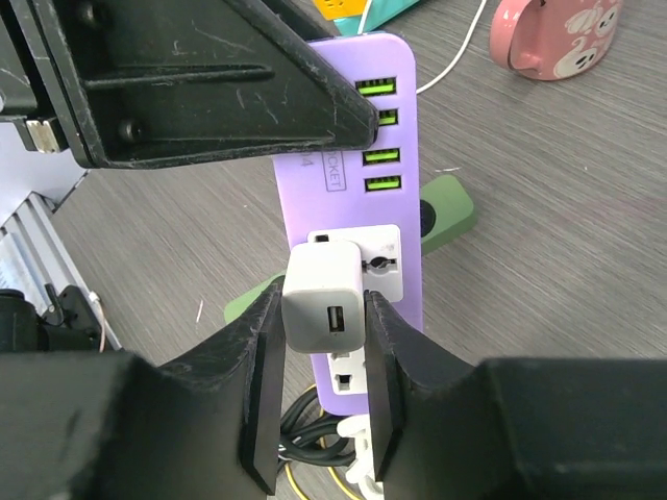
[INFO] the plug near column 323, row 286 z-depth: 12.3 cm.
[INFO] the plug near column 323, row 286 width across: 2.5 cm.
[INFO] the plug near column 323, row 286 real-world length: 3.8 cm.
